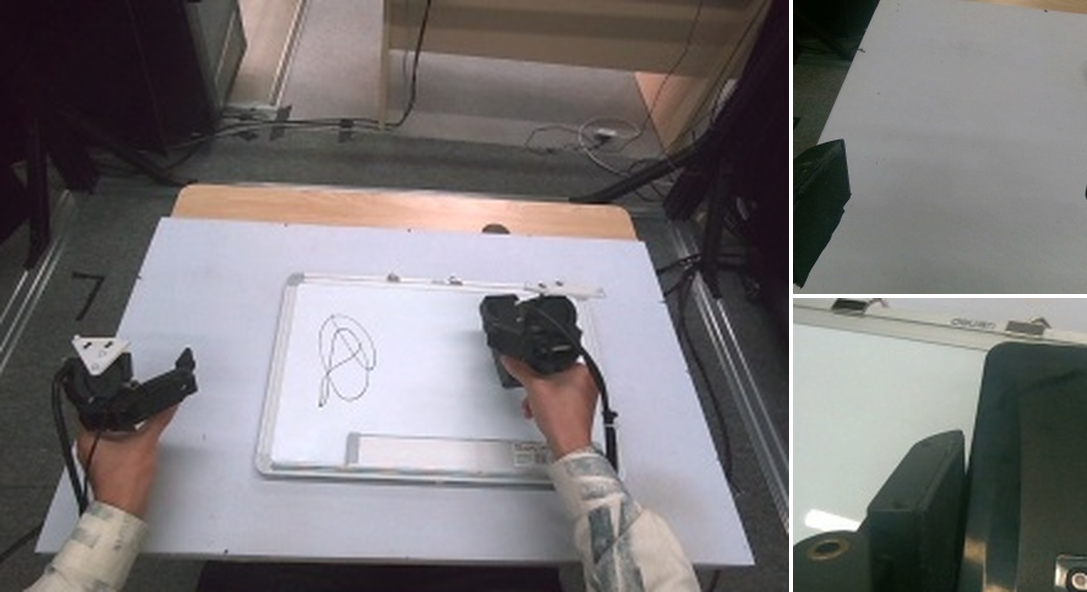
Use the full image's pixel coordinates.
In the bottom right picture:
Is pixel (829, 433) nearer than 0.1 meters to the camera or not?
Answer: Nope.
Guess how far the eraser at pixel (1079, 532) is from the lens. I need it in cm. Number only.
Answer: 8.0
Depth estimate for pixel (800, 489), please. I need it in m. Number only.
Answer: 0.204
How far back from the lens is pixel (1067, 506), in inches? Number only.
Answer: 3.3
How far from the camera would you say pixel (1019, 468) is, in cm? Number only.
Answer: 8.9
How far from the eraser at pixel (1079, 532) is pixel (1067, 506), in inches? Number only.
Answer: 0.2
